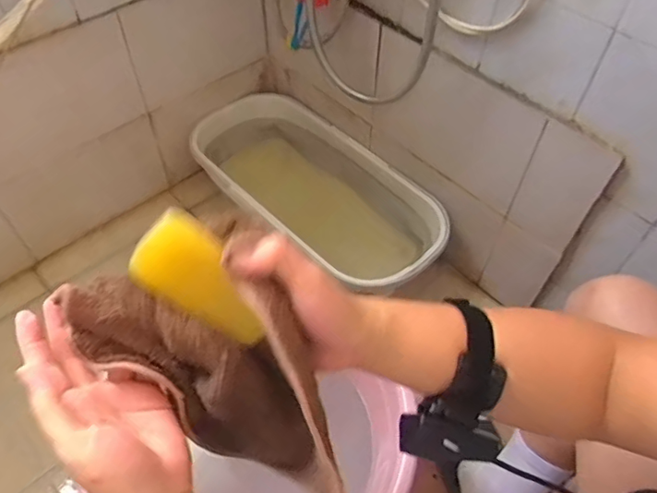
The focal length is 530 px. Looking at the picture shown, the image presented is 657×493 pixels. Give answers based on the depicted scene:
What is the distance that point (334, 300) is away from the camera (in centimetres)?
35.7

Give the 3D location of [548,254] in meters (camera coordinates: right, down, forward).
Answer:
(0.343, 0.012, 0.833)

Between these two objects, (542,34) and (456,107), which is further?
(456,107)

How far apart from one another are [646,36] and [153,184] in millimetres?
858

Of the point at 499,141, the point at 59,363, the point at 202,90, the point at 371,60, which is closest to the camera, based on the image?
the point at 59,363

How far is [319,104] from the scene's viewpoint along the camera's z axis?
3.449 ft

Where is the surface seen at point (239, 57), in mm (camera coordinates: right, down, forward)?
(-178, -378, 1069)

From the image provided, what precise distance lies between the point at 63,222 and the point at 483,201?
736 millimetres

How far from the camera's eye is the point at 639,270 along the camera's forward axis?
0.718 m

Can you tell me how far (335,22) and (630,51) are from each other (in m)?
0.431

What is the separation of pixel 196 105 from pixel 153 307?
789 mm

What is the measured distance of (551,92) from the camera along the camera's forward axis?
671 millimetres

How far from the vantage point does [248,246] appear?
0.337 meters

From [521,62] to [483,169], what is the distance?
185 mm

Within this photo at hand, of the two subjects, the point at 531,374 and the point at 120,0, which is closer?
the point at 531,374

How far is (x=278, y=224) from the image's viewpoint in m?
0.912

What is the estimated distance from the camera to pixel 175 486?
34.8 centimetres

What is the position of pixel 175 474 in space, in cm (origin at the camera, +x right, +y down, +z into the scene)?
(-10.1, 15.1, 35.4)

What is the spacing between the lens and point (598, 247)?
0.757 meters

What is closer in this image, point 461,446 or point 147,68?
point 461,446

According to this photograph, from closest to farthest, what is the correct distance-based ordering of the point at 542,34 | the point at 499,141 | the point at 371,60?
the point at 542,34 < the point at 499,141 < the point at 371,60

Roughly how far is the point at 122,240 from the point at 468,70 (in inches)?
27.93

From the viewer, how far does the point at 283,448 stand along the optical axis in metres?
0.407
